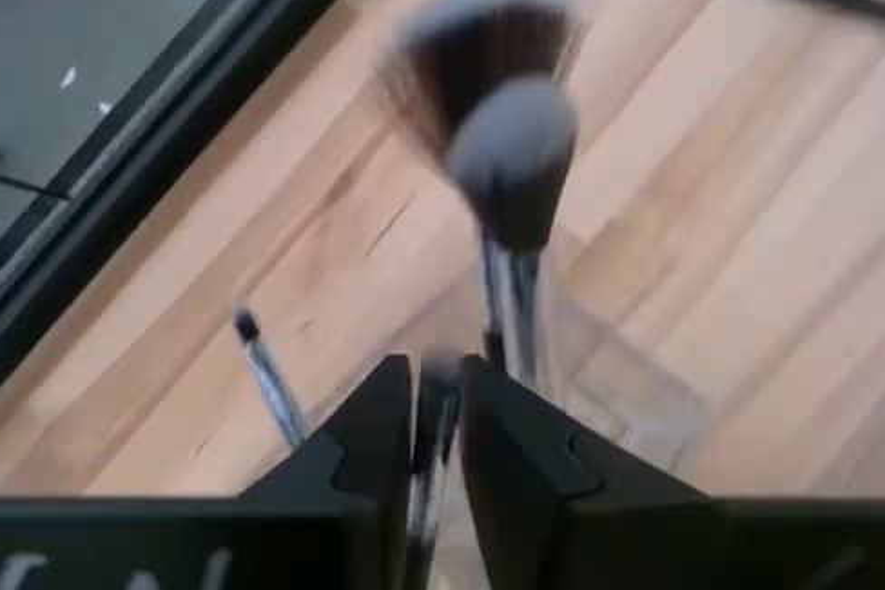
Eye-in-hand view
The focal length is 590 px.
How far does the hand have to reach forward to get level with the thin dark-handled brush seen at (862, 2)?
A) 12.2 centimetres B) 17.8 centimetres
A
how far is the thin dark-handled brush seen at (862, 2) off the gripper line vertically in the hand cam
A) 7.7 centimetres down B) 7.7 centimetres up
B
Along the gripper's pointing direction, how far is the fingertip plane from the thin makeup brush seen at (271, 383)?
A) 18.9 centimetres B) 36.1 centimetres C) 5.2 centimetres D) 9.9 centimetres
D
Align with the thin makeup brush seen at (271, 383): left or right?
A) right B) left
B
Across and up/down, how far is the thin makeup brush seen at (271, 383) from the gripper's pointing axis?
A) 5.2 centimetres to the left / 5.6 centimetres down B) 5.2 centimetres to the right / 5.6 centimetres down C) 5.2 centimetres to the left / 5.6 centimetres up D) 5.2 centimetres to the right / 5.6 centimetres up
A
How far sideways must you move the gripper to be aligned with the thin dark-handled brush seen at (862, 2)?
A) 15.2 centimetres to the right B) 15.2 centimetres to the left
A
